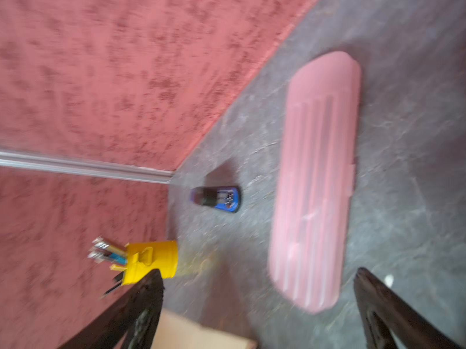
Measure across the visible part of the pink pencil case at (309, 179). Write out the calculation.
True span ≈ 8.1 cm
Endpoints: (278, 176), (354, 185)
Span in pixels = √((354 − 278)² + (185 − 176)²) = 77 px
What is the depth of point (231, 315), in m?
0.290
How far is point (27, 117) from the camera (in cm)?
40.6
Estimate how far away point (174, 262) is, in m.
0.515
